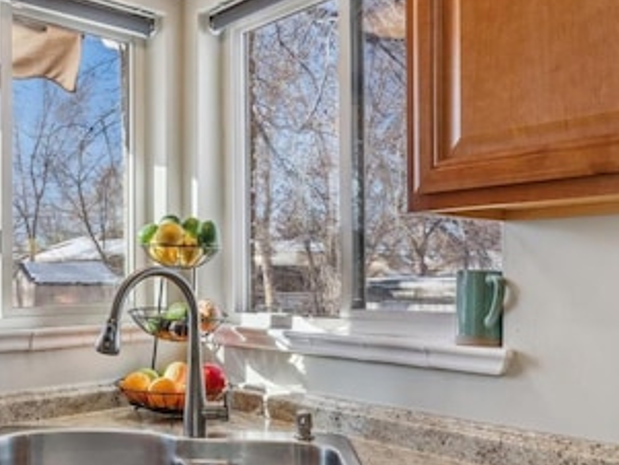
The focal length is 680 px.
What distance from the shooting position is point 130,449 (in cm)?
157

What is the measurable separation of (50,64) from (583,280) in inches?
59.5

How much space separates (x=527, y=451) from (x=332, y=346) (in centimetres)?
52

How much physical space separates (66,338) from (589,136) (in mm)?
1330

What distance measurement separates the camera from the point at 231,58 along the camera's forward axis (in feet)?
7.24

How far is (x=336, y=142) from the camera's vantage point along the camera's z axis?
194 cm

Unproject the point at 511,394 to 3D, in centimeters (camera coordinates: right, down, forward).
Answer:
(39, 33, 145)

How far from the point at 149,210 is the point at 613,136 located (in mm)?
1417

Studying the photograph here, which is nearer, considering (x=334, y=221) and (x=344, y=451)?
(x=344, y=451)

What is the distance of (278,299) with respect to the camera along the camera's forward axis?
2040 mm

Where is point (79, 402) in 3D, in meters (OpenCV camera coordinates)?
(-0.62, 0.46, 1.75)

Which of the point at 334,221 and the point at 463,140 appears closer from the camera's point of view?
the point at 463,140

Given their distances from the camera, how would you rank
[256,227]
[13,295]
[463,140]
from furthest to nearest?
[256,227], [13,295], [463,140]

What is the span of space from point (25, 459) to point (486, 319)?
1.08 meters

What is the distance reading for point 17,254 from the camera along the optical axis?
1824 mm

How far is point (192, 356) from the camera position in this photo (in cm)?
157

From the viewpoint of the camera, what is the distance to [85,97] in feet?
6.75

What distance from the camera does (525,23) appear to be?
117 centimetres

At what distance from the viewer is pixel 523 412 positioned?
1432mm

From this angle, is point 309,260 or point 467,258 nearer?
point 467,258

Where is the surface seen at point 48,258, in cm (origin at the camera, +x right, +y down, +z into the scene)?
(-76, 7, 190)

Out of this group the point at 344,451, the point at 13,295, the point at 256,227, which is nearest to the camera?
the point at 344,451

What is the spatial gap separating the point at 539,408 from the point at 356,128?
0.84 meters
